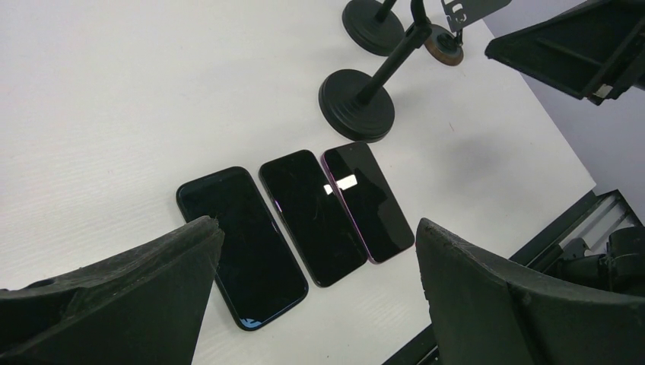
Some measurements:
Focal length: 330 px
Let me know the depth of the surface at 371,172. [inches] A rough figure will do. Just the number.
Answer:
16
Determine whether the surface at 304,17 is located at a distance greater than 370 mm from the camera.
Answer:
Yes.
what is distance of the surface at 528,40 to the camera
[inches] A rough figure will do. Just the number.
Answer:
10
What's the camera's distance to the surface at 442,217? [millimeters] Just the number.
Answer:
447
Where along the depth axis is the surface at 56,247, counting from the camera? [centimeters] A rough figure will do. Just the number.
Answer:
26
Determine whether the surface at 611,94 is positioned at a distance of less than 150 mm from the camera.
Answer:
No.
